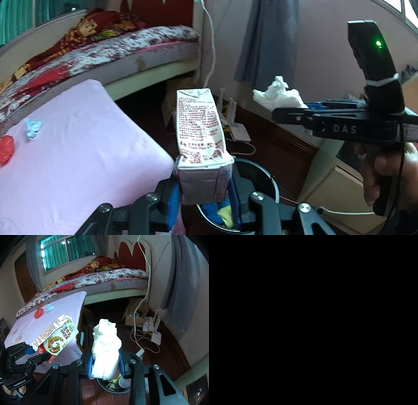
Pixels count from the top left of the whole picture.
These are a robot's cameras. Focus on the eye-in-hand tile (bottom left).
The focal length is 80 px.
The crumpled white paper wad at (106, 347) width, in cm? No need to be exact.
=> 3 centimetres
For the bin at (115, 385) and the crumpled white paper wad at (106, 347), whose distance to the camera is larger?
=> The bin
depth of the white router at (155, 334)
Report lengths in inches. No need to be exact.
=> 26 inches
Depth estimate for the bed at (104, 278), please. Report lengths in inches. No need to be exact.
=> 27 inches
